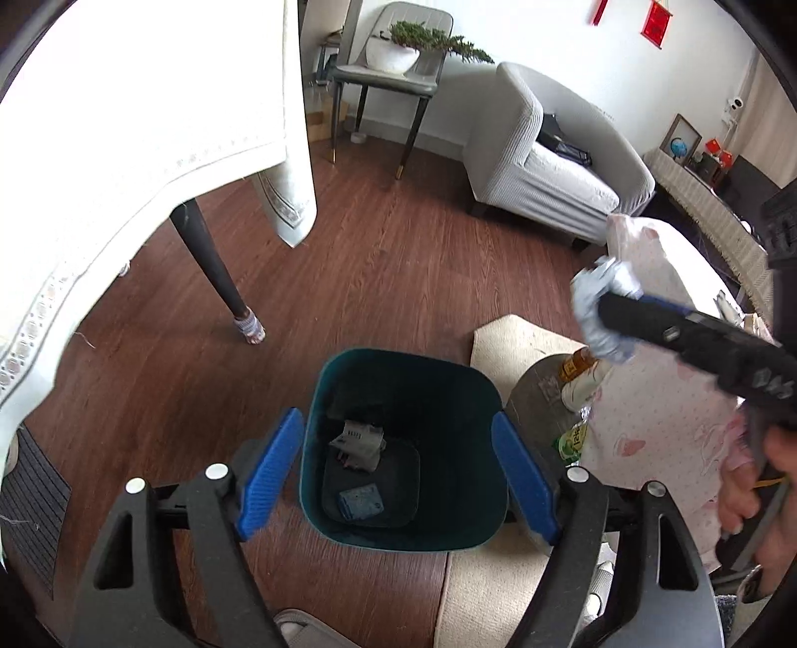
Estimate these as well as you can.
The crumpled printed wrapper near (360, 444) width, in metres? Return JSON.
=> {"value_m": 0.084}
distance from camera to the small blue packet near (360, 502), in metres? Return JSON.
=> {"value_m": 0.485}
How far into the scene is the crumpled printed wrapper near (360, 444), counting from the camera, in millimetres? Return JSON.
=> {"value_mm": 531}
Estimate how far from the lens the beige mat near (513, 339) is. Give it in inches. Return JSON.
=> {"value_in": 31.8}
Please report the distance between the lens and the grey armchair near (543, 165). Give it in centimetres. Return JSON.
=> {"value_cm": 86.8}
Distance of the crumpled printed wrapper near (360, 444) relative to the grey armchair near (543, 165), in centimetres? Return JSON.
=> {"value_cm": 103.3}
